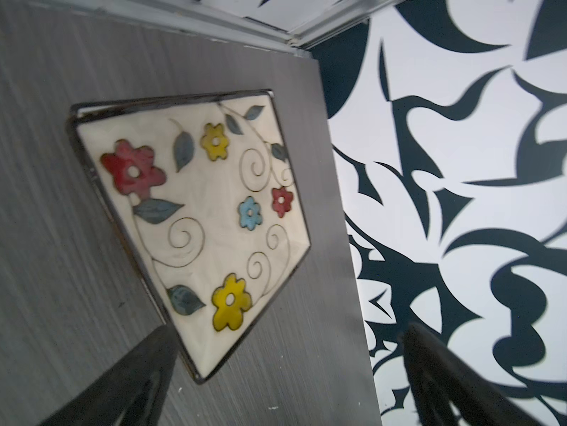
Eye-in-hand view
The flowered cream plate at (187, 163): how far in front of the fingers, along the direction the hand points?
13.8 cm
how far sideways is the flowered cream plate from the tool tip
left 8.3 cm
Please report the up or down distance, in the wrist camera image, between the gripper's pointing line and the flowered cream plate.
up 2.5 cm
